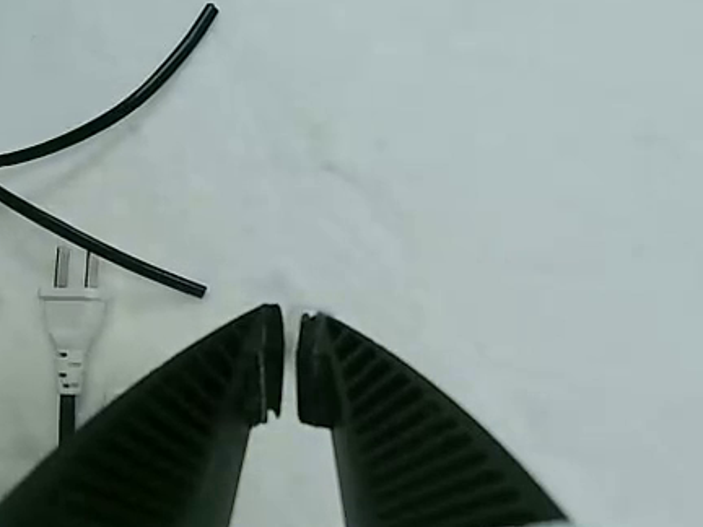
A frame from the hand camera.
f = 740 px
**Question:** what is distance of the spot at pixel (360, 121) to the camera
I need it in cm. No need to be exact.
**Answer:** 25 cm, roughly.

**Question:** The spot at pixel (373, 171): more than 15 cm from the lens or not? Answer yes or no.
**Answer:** Yes

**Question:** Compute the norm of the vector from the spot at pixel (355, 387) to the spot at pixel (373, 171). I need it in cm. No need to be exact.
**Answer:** Looks like 14 cm.

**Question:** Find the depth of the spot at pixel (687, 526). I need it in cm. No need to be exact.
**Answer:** Roughly 22 cm.

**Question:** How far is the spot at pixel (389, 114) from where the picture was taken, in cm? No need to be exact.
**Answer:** Around 25 cm.

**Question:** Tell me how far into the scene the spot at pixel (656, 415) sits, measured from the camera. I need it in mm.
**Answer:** Maybe 222 mm.

